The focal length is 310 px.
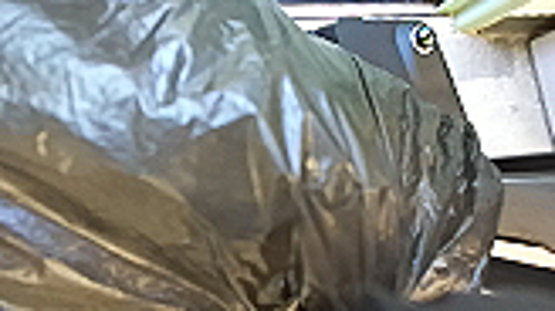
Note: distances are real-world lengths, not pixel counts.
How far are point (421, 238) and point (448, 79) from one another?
1.867ft

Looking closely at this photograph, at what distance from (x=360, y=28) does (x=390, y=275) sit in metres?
0.528

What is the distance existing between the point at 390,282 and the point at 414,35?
0.579 meters

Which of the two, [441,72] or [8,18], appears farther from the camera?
[441,72]

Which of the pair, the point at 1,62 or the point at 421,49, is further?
the point at 421,49

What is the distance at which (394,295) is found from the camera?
0.408ft

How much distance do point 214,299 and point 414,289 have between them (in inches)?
3.55

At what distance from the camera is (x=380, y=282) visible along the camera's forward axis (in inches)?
5.28

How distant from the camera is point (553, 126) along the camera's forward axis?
1.030 meters

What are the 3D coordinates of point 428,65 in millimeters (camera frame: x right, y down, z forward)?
(291, -174, 596)

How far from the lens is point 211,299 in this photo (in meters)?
0.133

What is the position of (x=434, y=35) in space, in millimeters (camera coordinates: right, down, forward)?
(303, -232, 594)

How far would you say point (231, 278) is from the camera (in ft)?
0.429

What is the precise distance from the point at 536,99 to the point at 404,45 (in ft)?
2.621

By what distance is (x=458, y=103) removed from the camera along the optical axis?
1.976 ft

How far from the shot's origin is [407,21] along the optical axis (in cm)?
58.9

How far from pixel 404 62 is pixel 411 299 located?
21.12 inches

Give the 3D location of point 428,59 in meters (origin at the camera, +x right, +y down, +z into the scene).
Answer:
(0.292, -0.188, 0.599)

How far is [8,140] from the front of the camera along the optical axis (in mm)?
98

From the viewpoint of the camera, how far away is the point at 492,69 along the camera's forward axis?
3.431ft
